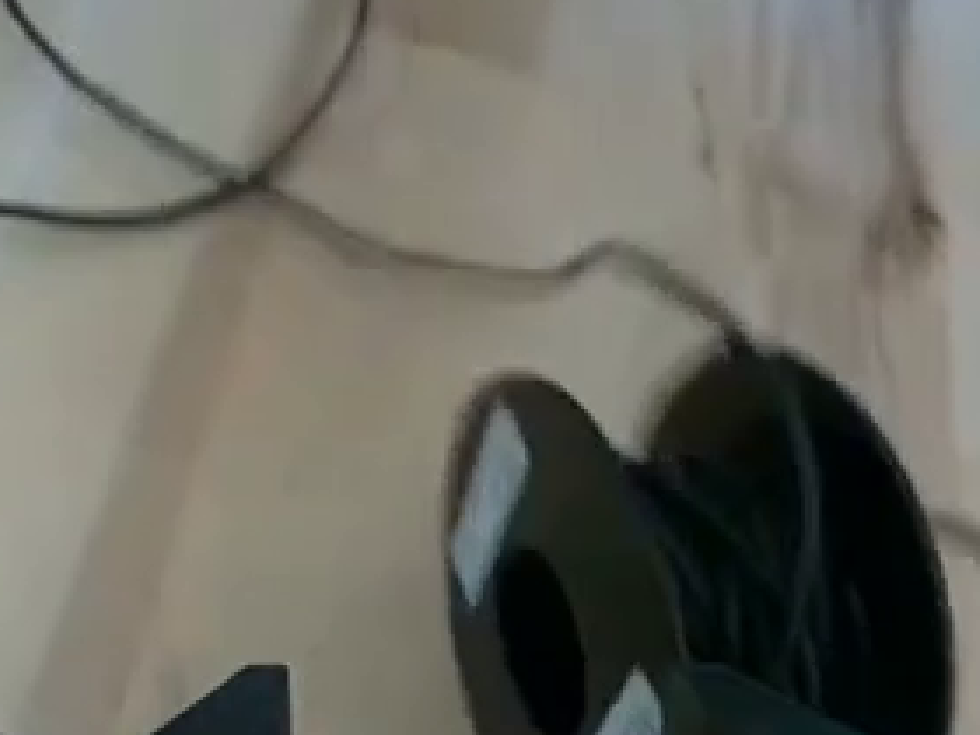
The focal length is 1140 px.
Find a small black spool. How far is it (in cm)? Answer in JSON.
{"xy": [624, 554], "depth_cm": 13.1}
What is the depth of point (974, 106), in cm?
24.6
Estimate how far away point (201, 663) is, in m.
0.170
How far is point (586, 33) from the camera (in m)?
0.239
